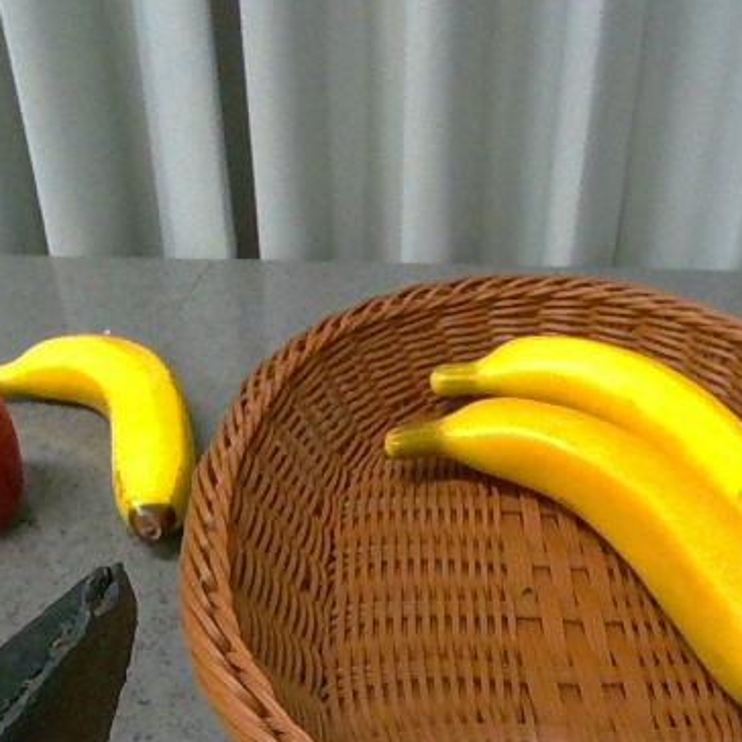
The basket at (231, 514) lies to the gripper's left.
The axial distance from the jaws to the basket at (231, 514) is 137 millimeters.
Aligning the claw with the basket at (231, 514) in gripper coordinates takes 55 millimeters to the left and 97 millimeters down.
